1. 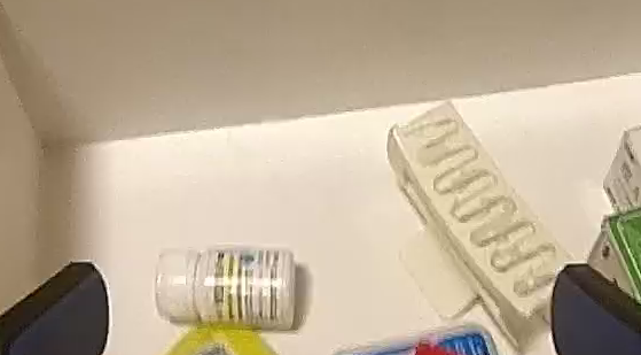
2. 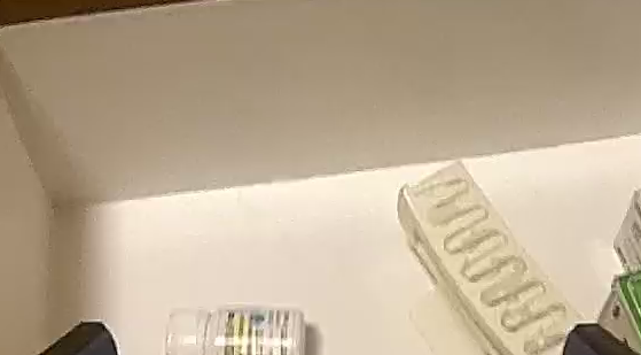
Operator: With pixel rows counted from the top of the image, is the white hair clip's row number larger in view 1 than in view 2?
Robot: no
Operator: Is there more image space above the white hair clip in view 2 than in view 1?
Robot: yes
